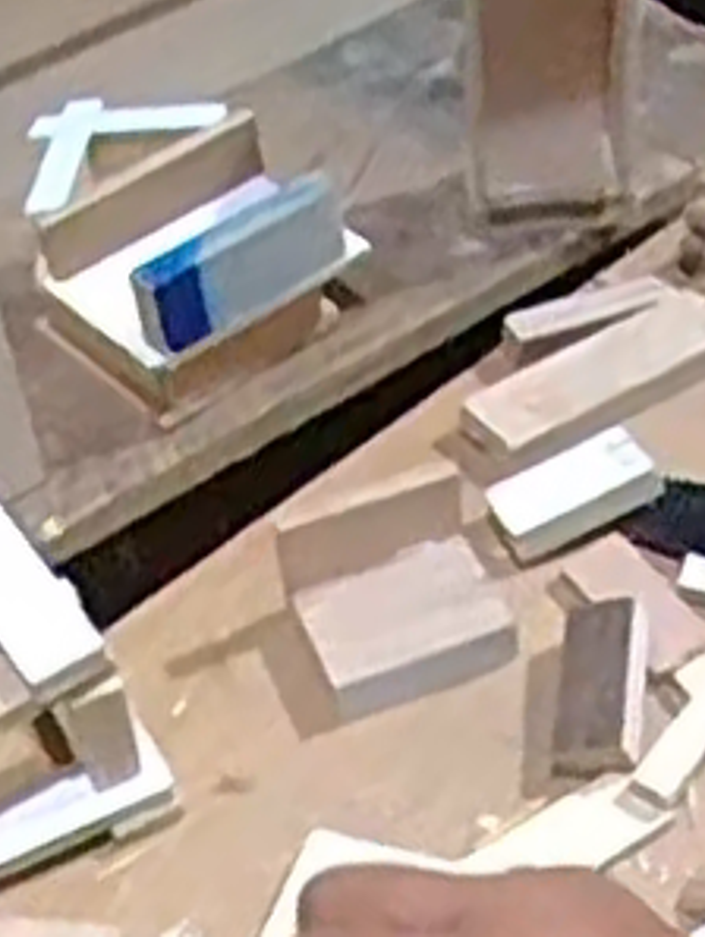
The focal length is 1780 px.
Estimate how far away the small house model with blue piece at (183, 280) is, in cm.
78.6
